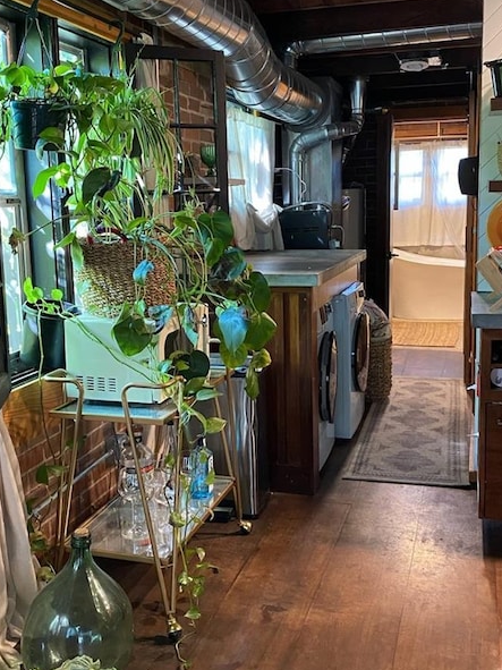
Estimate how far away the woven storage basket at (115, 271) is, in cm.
220.9
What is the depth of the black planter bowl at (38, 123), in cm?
216.4
